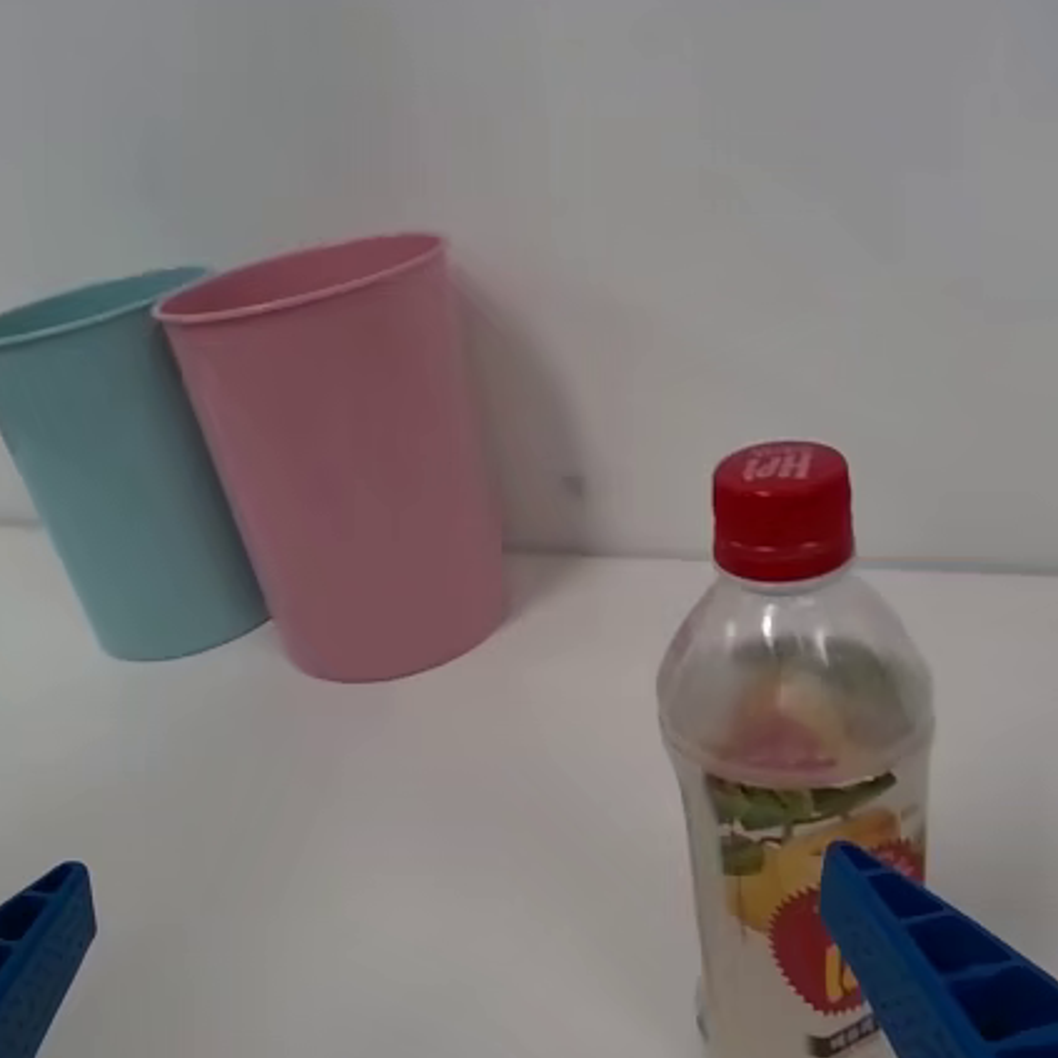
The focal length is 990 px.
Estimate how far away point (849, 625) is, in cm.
22.5
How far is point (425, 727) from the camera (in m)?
0.518
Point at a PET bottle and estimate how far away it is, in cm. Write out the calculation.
Position in the image: (794, 797)
Edges: (679, 789), (926, 789)
Size in the image = 926 - 679 = 247 px
Physical size ≈ 5.9 cm
Depth = focal length · physical size / size in the image = 990 · 5.9 / 247 = 23.6 cm
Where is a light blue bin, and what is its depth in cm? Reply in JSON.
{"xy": [103, 467], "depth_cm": 57.8}
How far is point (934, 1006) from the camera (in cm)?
10.4
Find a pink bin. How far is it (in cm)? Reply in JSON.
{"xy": [345, 457], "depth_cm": 50.3}
